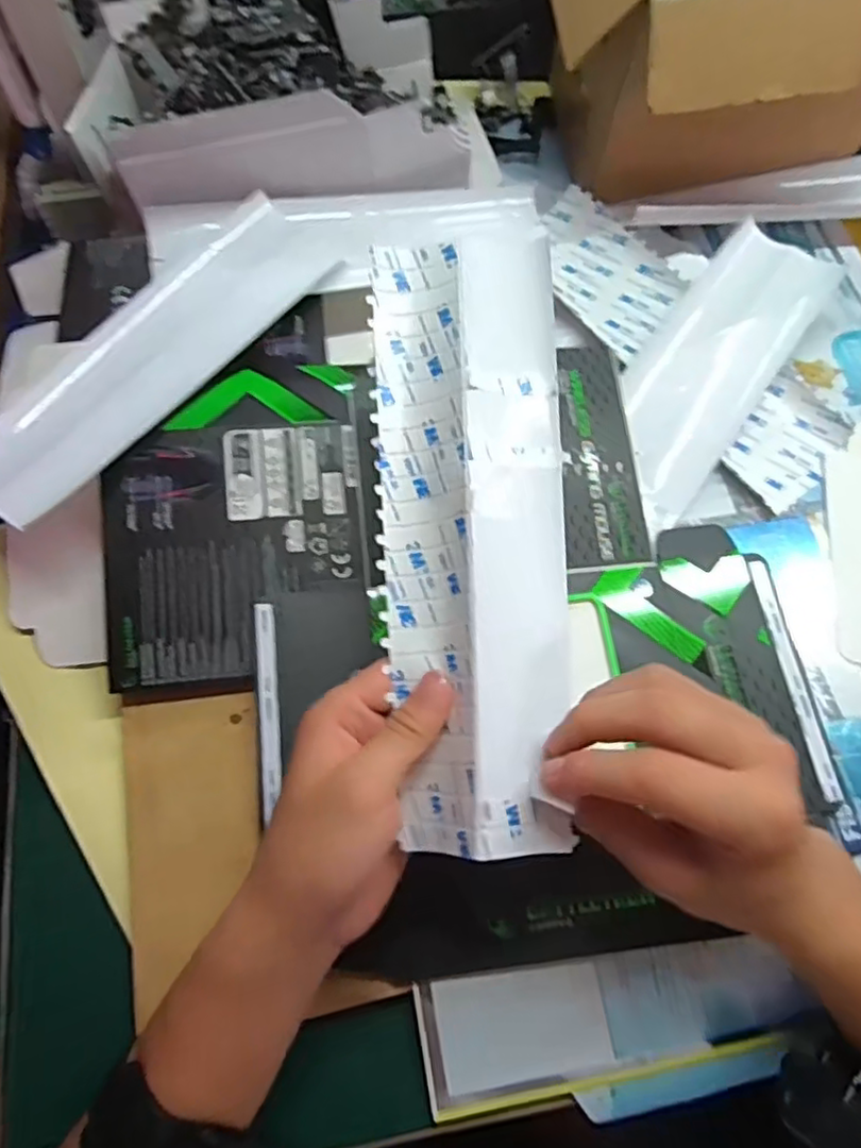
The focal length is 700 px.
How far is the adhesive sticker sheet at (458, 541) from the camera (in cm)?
31.8
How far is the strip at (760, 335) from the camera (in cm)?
47.4
